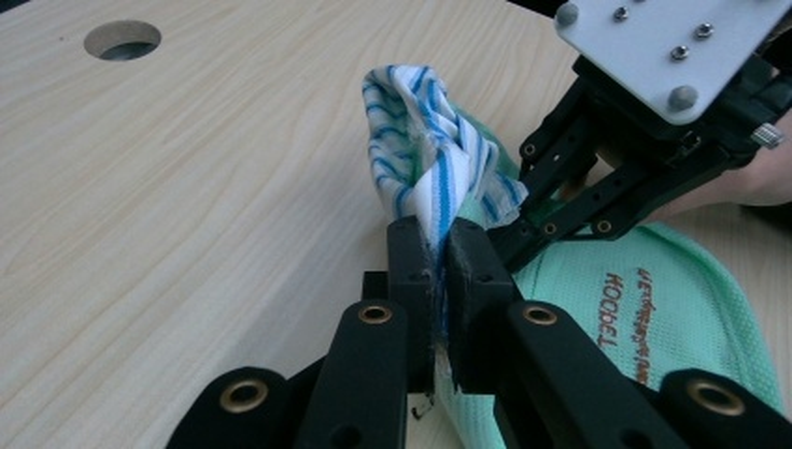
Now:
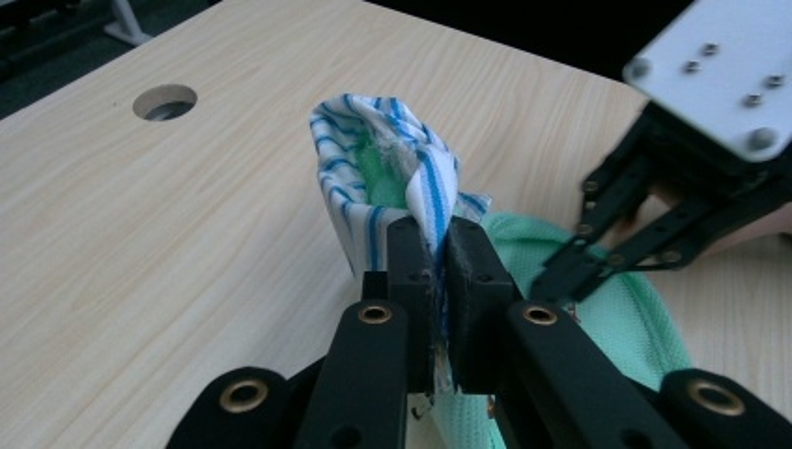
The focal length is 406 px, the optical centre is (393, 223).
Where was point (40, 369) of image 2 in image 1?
out of view
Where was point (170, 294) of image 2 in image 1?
[129, 257]
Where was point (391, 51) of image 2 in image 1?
out of view
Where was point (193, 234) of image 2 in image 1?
[156, 190]
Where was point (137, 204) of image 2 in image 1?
[89, 154]
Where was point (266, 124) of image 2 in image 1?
[242, 70]
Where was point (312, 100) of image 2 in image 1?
[296, 47]
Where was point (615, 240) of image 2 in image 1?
moved
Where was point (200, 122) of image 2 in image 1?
[166, 64]
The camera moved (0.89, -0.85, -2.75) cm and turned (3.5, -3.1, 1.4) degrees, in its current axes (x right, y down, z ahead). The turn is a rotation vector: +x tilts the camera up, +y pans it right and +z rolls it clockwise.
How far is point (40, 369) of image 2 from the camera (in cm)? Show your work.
Match in image 1: out of view, so can't triangulate
Depth ≈ 20.2 cm
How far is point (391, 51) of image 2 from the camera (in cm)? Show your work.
Match in image 1: out of view, so can't triangulate
Depth ≈ 39.9 cm
